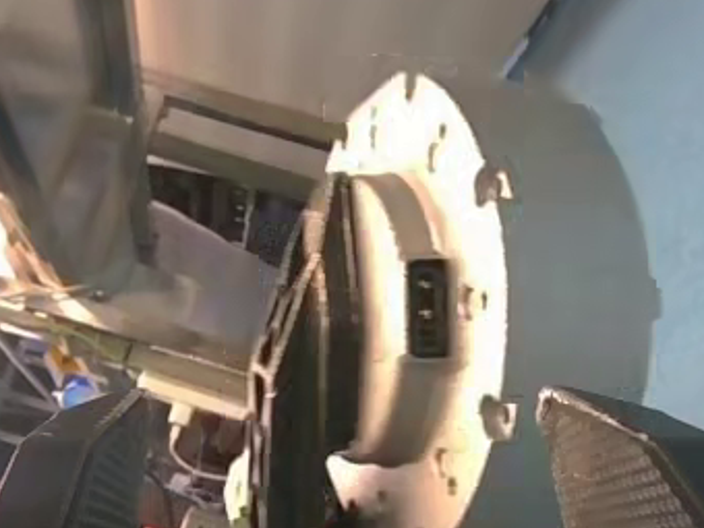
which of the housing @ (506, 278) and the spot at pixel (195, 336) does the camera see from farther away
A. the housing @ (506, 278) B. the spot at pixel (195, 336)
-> B. the spot at pixel (195, 336)
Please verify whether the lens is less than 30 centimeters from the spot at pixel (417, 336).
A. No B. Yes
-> B. Yes
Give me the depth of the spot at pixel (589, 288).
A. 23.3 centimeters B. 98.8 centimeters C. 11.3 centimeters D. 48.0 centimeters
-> C. 11.3 centimeters
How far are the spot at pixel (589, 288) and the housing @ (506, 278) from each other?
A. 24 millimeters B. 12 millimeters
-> B. 12 millimeters
